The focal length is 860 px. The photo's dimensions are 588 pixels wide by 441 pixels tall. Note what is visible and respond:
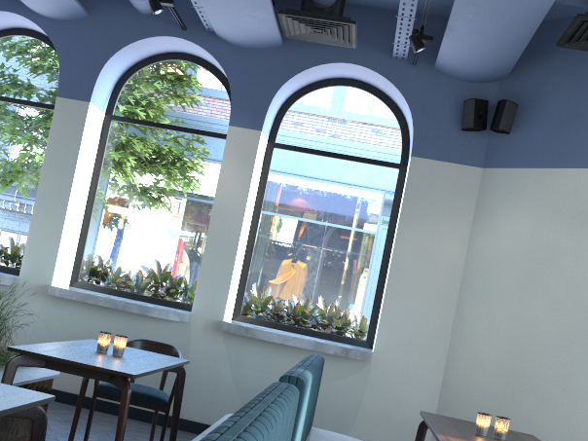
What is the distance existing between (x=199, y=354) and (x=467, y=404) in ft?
7.40

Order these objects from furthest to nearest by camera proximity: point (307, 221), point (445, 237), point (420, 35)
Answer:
point (307, 221), point (445, 237), point (420, 35)

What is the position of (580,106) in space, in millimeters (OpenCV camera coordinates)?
(2166, -860, 6820)

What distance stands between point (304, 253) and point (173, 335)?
1419mm

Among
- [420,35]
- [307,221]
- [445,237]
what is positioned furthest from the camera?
[307,221]

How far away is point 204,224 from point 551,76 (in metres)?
3.22

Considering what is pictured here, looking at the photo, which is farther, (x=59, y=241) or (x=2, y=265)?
(x=2, y=265)

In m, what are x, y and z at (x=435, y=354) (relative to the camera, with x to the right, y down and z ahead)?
(1.17, 1.12, 7.25)

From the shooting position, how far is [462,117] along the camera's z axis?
738 centimetres

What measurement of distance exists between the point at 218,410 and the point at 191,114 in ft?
9.09

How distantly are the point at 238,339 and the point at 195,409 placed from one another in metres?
0.71

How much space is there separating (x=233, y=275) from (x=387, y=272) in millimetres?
1360

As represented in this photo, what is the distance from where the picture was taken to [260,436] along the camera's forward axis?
6.84 ft

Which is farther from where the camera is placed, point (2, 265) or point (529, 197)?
point (2, 265)

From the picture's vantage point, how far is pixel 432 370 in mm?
7236

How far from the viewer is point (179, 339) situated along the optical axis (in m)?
7.41

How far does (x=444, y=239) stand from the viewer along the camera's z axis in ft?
24.1

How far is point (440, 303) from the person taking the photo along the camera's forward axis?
729cm

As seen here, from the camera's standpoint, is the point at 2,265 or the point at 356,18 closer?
the point at 356,18

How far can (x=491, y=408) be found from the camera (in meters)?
6.82

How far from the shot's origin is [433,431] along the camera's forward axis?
4.57m

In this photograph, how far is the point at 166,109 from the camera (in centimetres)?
816

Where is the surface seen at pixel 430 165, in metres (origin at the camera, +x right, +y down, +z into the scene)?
(1.14, -0.46, 7.42)
